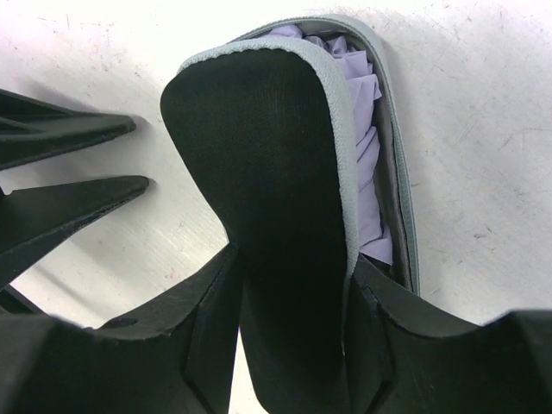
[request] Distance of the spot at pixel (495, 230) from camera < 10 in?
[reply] Yes
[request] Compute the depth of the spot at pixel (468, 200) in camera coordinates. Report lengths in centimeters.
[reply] 15.5
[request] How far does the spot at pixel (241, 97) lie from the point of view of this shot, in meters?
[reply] 0.102
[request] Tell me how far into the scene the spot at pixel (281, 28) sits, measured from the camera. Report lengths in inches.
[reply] 5.8
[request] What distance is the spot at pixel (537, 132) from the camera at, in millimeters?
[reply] 135
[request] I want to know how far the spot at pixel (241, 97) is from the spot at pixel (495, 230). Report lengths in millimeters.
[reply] 124
